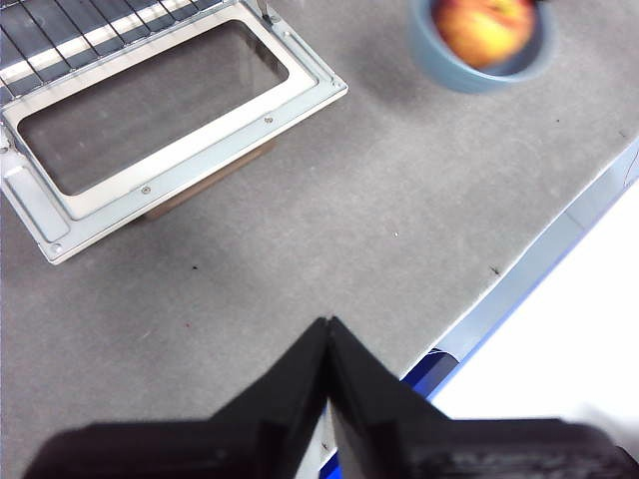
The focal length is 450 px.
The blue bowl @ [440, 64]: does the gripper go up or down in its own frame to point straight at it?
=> up
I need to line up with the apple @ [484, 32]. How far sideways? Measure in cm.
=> right 13cm
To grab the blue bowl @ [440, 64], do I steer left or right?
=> right
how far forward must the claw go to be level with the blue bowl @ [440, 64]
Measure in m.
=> 0.31m
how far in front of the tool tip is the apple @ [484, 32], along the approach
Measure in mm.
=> 313mm
